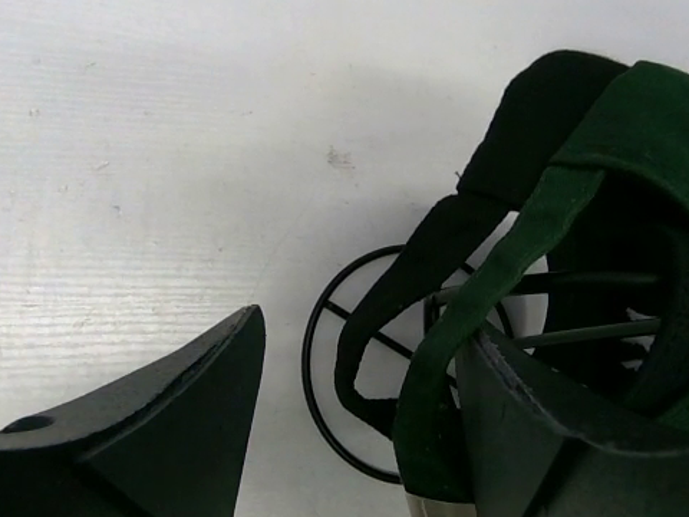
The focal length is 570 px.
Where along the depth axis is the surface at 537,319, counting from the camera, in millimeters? 371
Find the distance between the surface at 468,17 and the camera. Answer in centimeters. 40.4
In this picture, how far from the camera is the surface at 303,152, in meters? 0.347
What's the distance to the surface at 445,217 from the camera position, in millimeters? 147
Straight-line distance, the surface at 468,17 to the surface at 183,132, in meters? 0.224
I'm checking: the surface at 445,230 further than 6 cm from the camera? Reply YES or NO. YES.
